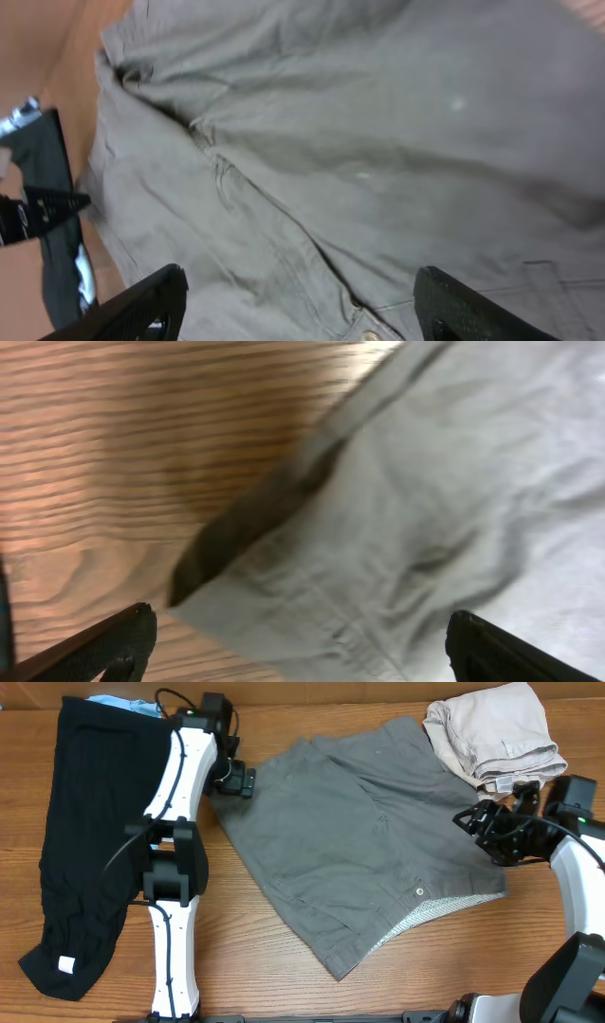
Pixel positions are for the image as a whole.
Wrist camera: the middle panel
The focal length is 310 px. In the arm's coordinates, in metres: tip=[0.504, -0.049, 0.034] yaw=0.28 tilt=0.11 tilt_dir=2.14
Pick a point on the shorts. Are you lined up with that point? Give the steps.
Shorts: pixel (454, 483)
Where the gripper would land: (305, 561)
Error right in the picture ≈ 0.057 m
Error up in the picture ≈ 0.036 m
Picture right, in the arm's axes = (cos(yaw), sin(yaw)) = (cos(0.28), sin(0.28)) = (0.961, 0.276)
Picture up, in the arm's axes = (-sin(yaw), cos(yaw)) = (-0.276, 0.961)
Move = error right × picture right + error up × picture up = 0.057 × (0.961, 0.276) + 0.036 × (-0.276, 0.961) = (0.045, 0.050) m
Goal = tip + move = (0.504, -0.049) + (0.045, 0.050) = (0.549, 0.001) m
Distance to move = √(0.045² + 0.050²) = 0.067 m
Lined up (within 0.02 m)? 0.067 ≥ 0.02, so no
